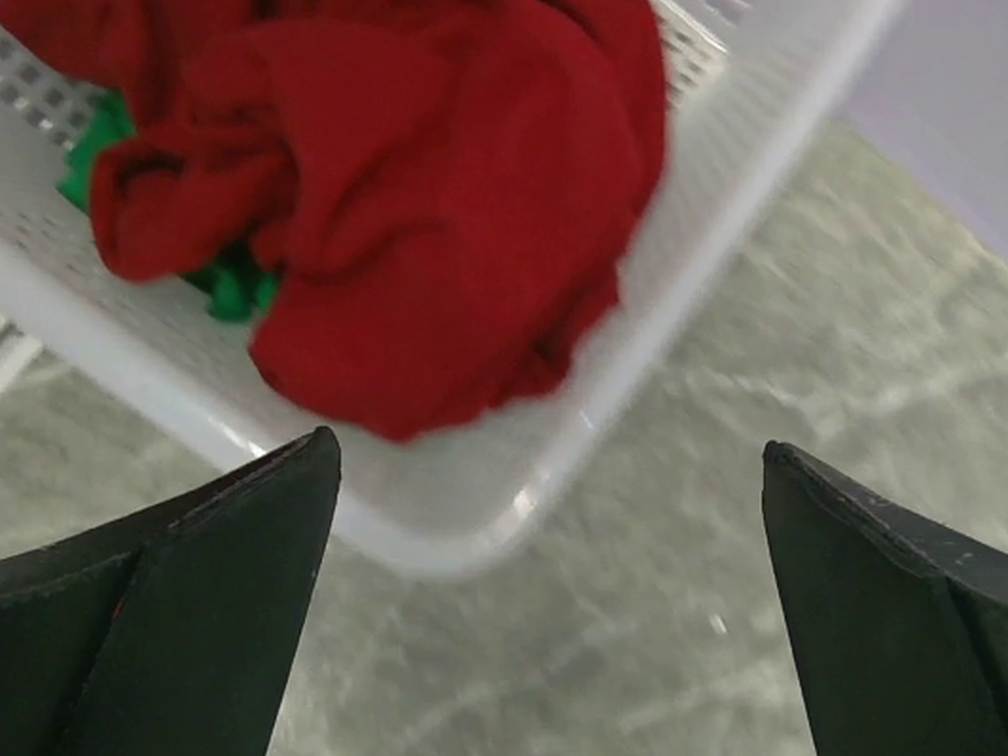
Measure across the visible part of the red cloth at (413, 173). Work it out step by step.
True size ≈ 21.1 cm
Endpoints: (95, 173), (660, 173)
Size in pixels = 660 − 95 = 565 px
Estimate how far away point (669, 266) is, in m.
0.279
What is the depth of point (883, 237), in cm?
42.0
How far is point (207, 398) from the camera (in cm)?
23.0
